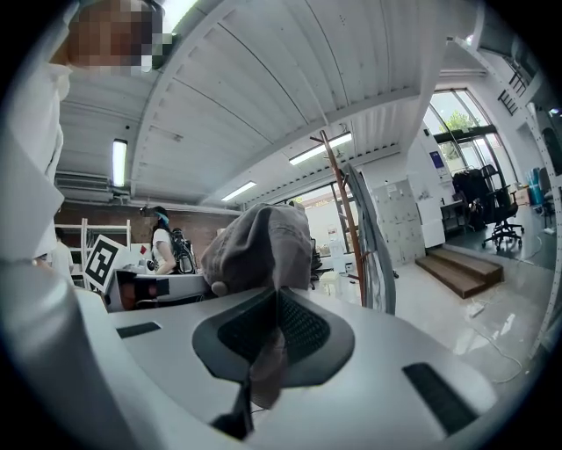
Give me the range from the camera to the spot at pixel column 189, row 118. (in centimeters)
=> I'd estimate 131.6 centimeters.
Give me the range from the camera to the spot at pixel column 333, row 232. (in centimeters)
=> I'd estimate 332.4 centimeters.
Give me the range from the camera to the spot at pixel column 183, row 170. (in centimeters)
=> I'd estimate 233.0 centimeters.
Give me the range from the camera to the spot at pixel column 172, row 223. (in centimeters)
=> I'd estimate 319.6 centimeters.
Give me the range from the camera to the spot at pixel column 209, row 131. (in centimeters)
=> I'd estimate 166.0 centimeters.
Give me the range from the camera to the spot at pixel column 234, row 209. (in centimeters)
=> I'd estimate 485.3 centimeters.
